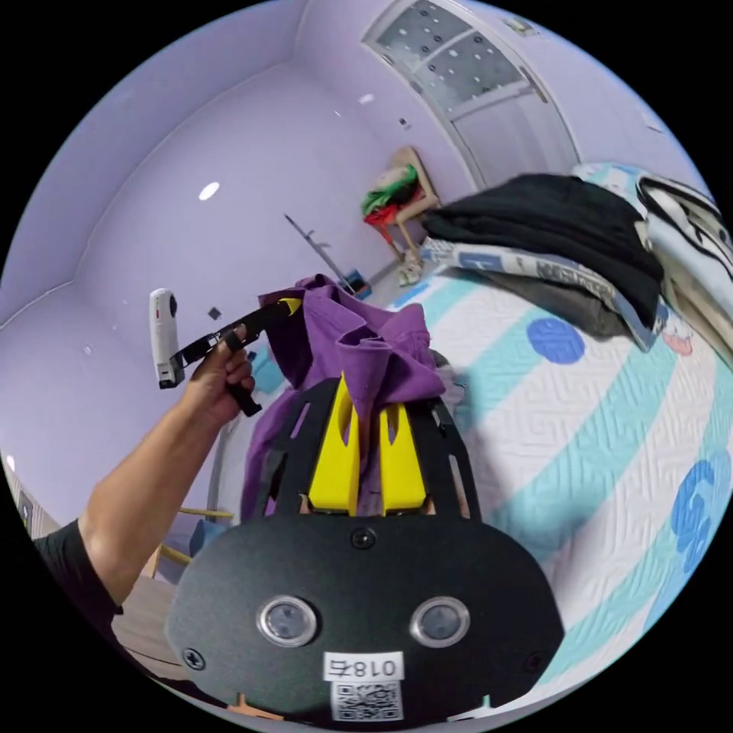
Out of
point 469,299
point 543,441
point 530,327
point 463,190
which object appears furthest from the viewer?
point 463,190

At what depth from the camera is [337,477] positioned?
2.58 inches

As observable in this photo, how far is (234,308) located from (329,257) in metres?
1.03

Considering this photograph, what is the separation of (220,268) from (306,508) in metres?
2.25

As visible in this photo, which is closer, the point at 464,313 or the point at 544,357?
the point at 544,357

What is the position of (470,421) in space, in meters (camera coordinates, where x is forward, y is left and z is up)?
(0.215, -0.111, -0.050)

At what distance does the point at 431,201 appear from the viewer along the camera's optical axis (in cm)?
139.3

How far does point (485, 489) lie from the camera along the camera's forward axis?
16.6 centimetres

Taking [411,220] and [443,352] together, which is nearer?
[443,352]

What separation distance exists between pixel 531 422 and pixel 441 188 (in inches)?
82.90

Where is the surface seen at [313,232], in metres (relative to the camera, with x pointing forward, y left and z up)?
(1.678, 0.501, 1.292)

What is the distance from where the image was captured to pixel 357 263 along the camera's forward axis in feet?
6.37

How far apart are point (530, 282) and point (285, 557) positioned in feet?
1.19

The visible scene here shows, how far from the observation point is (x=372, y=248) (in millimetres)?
1897

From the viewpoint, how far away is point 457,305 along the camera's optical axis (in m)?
0.33

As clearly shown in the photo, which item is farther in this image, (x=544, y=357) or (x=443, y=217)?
(x=443, y=217)

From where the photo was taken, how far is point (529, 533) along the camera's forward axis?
0.392ft

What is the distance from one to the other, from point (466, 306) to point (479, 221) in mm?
144

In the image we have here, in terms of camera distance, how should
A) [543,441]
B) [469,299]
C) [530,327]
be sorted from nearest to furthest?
1. [543,441]
2. [530,327]
3. [469,299]

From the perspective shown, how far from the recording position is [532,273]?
0.22 meters

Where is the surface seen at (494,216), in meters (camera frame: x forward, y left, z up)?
(0.245, -0.194, 0.244)

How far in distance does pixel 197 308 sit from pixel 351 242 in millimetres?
1624

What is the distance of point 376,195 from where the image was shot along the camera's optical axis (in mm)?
1388
